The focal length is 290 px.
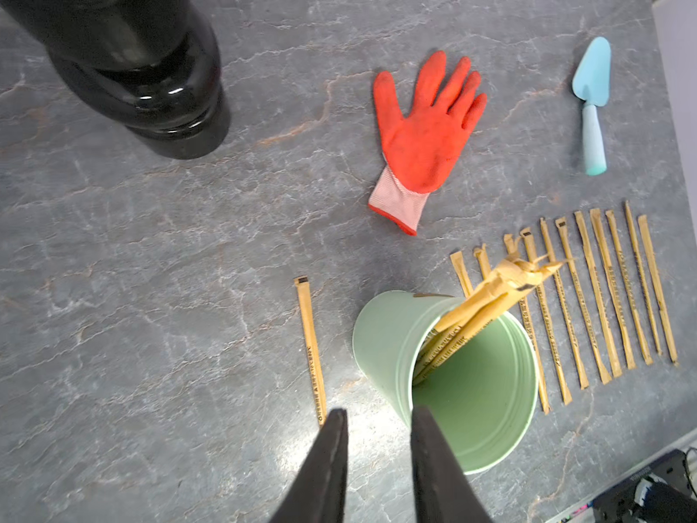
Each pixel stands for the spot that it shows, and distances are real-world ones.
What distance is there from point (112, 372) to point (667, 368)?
753 mm

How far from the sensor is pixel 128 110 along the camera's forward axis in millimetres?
220

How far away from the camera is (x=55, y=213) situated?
286 millimetres

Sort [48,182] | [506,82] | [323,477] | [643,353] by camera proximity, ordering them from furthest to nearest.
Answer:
[643,353], [506,82], [48,182], [323,477]

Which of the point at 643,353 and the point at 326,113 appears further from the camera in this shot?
the point at 643,353

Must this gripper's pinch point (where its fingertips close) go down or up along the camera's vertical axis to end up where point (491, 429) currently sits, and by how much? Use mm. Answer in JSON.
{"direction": "down", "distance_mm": 72}

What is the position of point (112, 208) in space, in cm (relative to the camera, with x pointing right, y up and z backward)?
(-21.9, 4.7, -29.5)

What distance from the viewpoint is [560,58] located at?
0.42 metres

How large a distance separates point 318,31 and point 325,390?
1.255ft

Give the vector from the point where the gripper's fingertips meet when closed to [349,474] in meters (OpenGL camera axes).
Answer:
(-0.006, -0.170, -0.231)

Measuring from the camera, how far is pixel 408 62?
0.36 metres

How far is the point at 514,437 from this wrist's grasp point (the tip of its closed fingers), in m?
0.17

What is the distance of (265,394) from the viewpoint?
0.31 metres

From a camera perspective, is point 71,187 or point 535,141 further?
point 535,141

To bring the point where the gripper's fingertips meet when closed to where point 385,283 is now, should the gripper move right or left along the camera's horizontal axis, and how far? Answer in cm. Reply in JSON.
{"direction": "right", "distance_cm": 3.7}

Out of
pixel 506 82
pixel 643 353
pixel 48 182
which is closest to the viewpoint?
pixel 48 182

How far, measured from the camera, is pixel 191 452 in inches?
11.73

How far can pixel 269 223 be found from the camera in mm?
322

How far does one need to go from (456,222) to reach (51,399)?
1.427 feet

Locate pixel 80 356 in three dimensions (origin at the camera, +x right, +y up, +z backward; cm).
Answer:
(-23.6, -7.9, -28.5)

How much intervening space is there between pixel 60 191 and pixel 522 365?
42.0 centimetres

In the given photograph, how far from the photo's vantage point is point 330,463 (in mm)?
70

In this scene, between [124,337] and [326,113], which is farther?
[326,113]

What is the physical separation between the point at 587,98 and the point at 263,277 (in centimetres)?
52.8

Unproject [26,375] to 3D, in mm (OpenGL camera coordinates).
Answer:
(-272, -90, -277)

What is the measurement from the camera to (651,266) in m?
0.44

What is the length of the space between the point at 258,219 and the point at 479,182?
0.926ft
